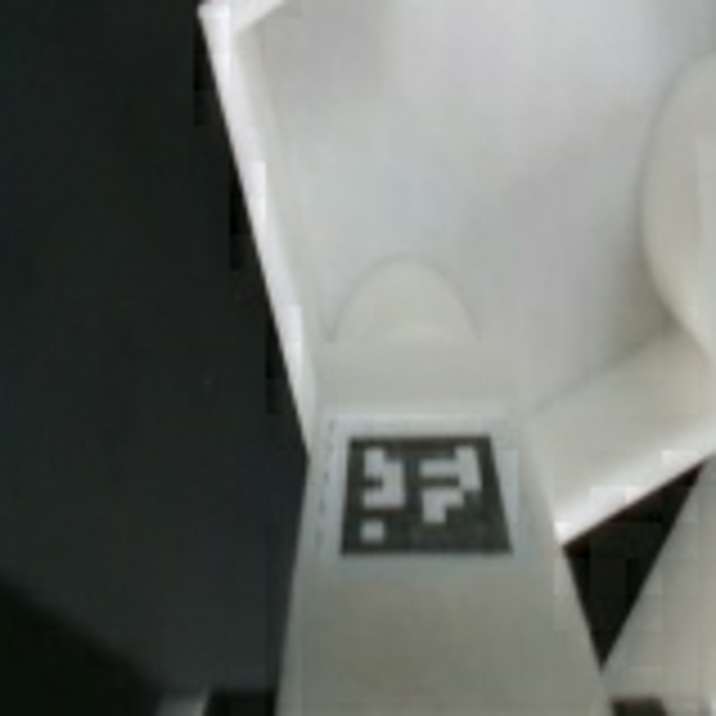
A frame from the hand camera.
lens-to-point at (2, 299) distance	14.8 centimetres
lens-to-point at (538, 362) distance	15.0 centimetres
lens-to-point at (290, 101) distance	14.1 centimetres
